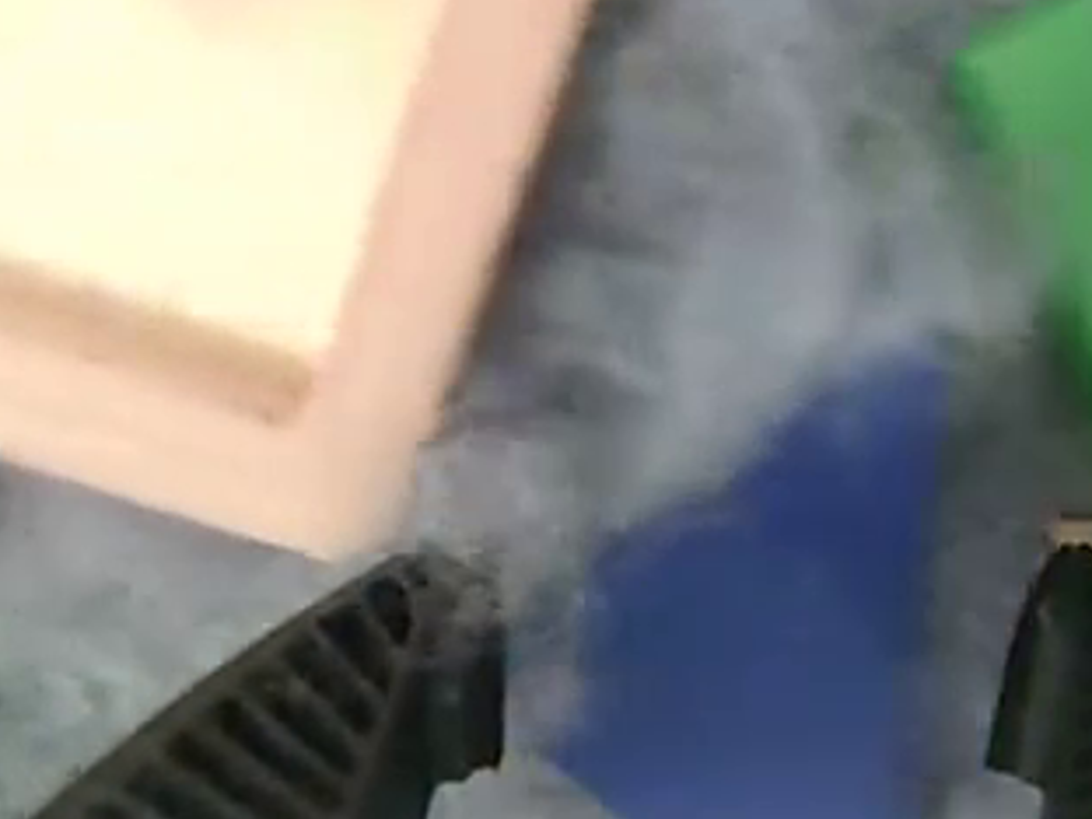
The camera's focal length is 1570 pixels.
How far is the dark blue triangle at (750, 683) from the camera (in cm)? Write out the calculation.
Physical span ≈ 2.8 cm
Edges: (581, 672), (919, 694)
Apparent span = √((919 - 581)² + (694 - 672)²) = 339 px
Depth = focal length · physical span / apparent span = 1570 · 2.8 / 339 = 13.0 cm
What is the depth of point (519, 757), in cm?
13.4
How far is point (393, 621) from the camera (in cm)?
11.8
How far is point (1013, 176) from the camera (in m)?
0.116
